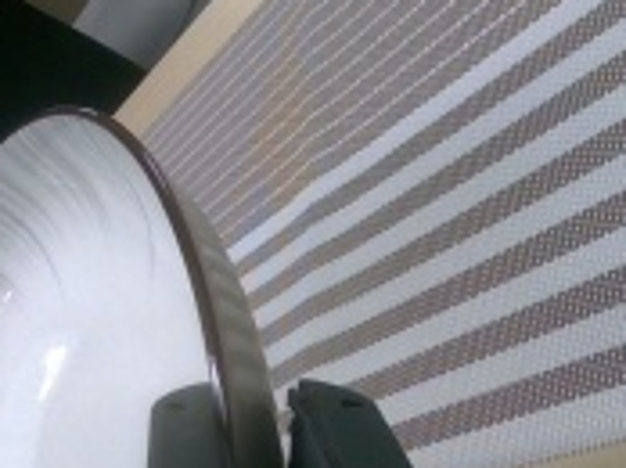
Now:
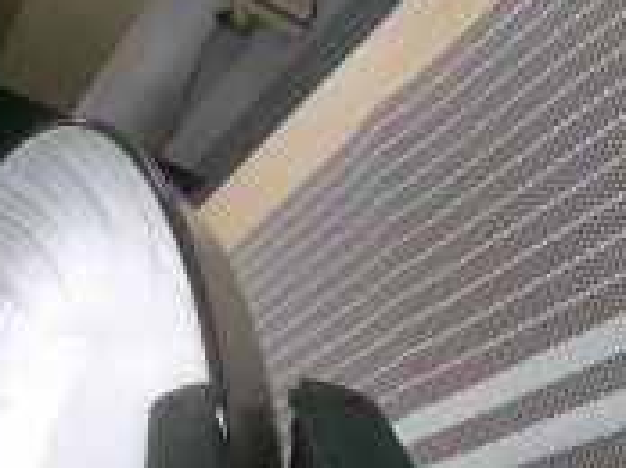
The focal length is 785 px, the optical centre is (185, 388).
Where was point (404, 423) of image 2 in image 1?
[303, 196]
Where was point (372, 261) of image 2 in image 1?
[294, 70]
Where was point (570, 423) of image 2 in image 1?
[421, 167]
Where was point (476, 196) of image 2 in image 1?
[378, 1]
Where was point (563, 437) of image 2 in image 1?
[415, 179]
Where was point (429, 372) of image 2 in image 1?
[326, 151]
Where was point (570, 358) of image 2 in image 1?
[428, 116]
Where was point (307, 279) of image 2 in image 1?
[243, 97]
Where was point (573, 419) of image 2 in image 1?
[424, 163]
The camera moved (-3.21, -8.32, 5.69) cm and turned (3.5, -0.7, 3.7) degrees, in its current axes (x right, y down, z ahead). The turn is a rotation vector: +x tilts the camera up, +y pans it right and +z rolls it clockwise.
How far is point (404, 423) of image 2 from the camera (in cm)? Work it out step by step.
Match in image 1: (303, 196)
Lens distortion: small
Corrected for the turn = (303, 196) rotated by (-3.5, 0.7, -3.7) degrees = (300, 238)
Shift in y = 238 - 423 = -185 px
Pixels from centre = 238 - 388 = -150 px
Depth = (focal length * move down - pixels from centre * move ahead) / shift = (785 * (-8.32) - (-150) * 5.69) / (-185) = (-6531.2 - (-853.5)) / (-185) = -5677.7 / (-185) = 30.7 cm
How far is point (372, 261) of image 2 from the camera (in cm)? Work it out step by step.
Match in image 1: (294, 70)
Lens distortion: small
Corrected for the turn = (294, 70) rotated by (-3.5, 0.7, -3.7) degrees = (282, 118)
Shift in y = 118 - 261 = -143 px
Pixels from centre = 118 - 388 = -270 px
Depth = (focal length * move down - pixels from centre * move ahead) / shift = (785 * (-8.32) - (-270) * 5.69) / (-143) = (-6531.2 - (-1536.3)) / (-143) = -4994.9 / (-143) = 34.9 cm
